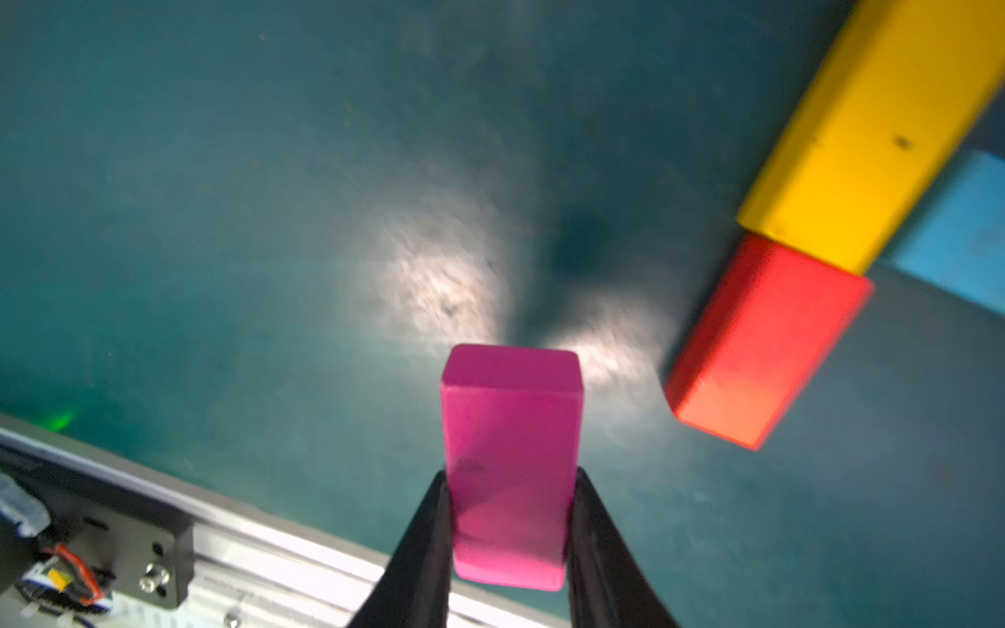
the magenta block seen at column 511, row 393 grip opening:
2.8 cm
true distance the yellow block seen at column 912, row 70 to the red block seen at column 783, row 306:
5.8 cm
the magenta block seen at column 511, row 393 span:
6.0 cm
